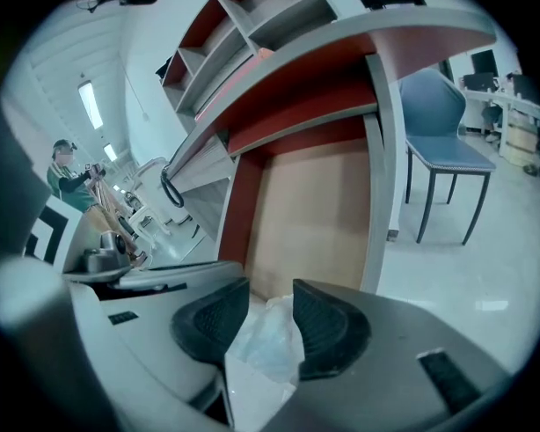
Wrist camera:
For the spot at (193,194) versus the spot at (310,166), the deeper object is the spot at (193,194).
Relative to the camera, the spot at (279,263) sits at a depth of 18.7 cm.
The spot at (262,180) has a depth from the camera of 24.1 cm.
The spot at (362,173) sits 13.3 cm from the camera.
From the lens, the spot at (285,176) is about 20.9 cm away.
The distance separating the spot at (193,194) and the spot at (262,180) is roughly 63.4 cm.
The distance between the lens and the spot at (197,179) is 33.8 cm.
